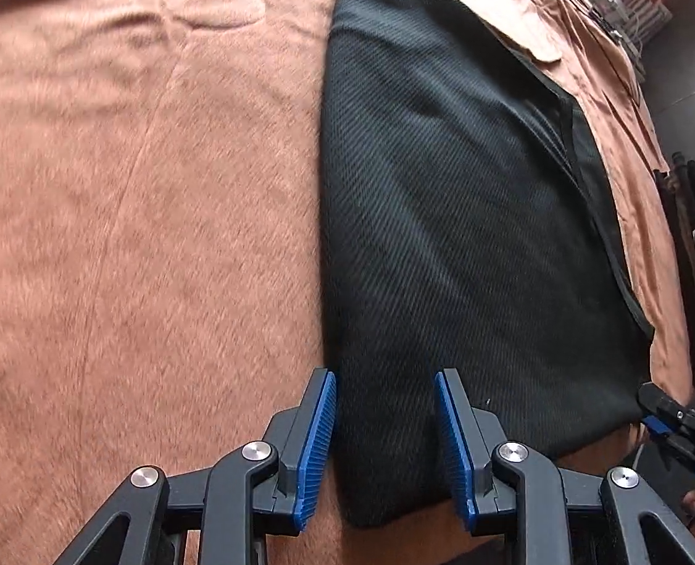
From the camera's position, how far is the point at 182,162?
0.396ft

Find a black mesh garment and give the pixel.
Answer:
(460, 221)

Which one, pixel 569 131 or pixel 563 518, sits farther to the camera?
pixel 569 131

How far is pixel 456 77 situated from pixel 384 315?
0.531ft

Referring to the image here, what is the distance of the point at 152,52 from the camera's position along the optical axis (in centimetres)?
12.3

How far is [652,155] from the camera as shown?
50.2 cm

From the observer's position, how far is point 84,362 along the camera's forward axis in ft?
0.286

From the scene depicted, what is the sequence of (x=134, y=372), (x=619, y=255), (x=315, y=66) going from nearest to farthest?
1. (x=134, y=372)
2. (x=315, y=66)
3. (x=619, y=255)

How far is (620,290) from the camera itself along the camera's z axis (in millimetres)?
219

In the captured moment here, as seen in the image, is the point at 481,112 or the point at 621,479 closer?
the point at 621,479

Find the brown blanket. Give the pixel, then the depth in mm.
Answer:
(102,221), 102 mm

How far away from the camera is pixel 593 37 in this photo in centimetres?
44.4

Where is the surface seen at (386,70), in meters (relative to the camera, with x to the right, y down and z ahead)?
(0.018, -0.108, 0.172)

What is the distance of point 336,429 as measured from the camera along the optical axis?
116 millimetres

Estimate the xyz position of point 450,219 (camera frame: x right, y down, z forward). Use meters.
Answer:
(0.045, -0.028, 0.161)

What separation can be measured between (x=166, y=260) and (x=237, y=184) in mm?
38

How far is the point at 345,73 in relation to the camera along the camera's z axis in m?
0.157

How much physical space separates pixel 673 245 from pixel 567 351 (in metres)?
0.417

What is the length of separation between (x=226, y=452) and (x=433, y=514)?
0.083 m
